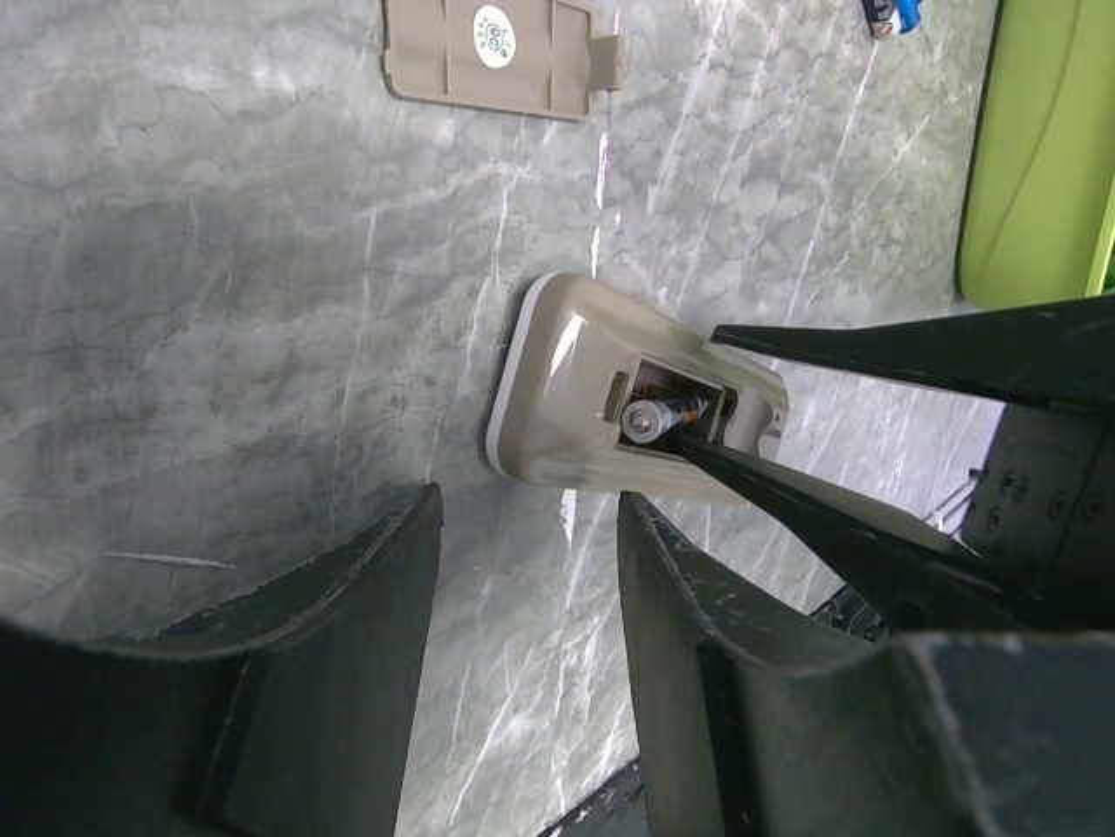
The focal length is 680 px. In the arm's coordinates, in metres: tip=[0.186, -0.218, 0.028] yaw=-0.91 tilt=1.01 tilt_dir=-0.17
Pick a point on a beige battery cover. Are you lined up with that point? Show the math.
Beige battery cover: at (516, 56)
Spot straight below the gripper: (469, 482)
Offset right in the image ≈ 0.011 m
Offset up in the image ≈ 0.093 m
Image right, in the arm's axes = (cos(yaw), sin(yaw)) = (cos(-0.91), sin(-0.91)) = (0.614, -0.790)
Image up, in the arm's axes = (-sin(yaw), cos(yaw)) = (0.790, 0.614)
Move = offset right × image right + offset up × image up = 0.011 × (0.614, -0.790) + 0.093 × (0.790, 0.614) = (0.080, 0.048) m
Goal = tip + move = (0.186, -0.218) + (0.080, 0.048) = (0.266, -0.170) m
Distance to move = √(0.080² + 0.048²) = 0.093 m
Lined up (within 0.02 m)? 0.093 ≥ 0.02, so no
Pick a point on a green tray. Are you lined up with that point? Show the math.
Green tray: at (1039, 210)
Spot straight below the gripper: (469, 482)
Offset right in the image ≈ 0.387 m
Offset up in the image ≈ 0.074 m
Image right, in the arm's axes = (cos(yaw), sin(yaw)) = (cos(-0.91), sin(-0.91)) = (0.614, -0.790)
Image up, in the arm's axes = (-sin(yaw), cos(yaw)) = (0.790, 0.614)
Move = offset right × image right + offset up × image up = 0.387 × (0.614, -0.790) + 0.074 × (0.790, 0.614) = (0.296, -0.260) m
Goal = tip + move = (0.186, -0.218) + (0.296, -0.260) = (0.482, -0.478) m
Distance to move = √(0.296² + (-0.260)²) = 0.394 m
Lined up (within 0.02 m)? 0.394 ≥ 0.02, so no
